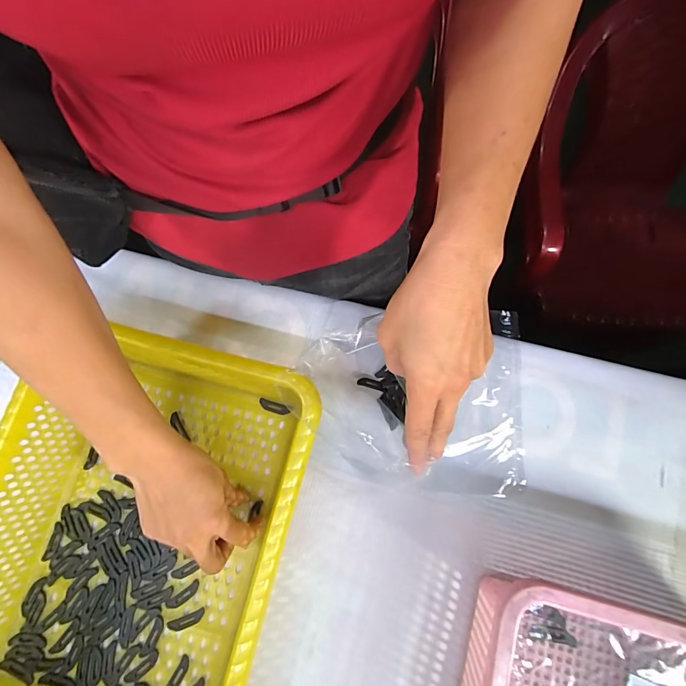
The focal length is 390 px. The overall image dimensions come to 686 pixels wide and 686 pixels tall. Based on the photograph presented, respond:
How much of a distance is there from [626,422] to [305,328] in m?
0.363

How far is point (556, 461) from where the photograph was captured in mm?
408

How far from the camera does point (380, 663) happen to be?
0.366 m

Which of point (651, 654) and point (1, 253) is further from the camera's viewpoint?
point (651, 654)

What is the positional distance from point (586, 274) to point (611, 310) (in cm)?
9.1

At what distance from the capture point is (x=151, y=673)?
1.180 ft

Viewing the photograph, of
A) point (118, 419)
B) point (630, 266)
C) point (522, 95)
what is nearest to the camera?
point (522, 95)

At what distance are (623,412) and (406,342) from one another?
336mm

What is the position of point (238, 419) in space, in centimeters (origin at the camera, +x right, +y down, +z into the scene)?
(-11.1, 8.1, 41.3)

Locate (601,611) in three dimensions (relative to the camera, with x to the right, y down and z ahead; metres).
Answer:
(0.172, 0.180, 0.260)

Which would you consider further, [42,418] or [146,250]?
[146,250]

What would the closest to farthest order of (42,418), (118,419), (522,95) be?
(522,95) < (118,419) < (42,418)

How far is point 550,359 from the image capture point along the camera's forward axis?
0.427m

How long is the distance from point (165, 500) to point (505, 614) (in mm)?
259

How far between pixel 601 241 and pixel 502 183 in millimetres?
773

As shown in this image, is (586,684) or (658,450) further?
(658,450)

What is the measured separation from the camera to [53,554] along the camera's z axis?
15.00 inches

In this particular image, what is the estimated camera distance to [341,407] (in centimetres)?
41.6

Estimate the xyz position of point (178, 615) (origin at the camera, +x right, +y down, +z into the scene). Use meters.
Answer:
(-0.157, 0.259, 0.370)

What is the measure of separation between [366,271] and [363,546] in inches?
10.96

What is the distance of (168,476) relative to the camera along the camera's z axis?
0.300m

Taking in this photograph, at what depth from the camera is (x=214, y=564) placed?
1.096 ft

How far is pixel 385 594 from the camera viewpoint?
37.9 centimetres
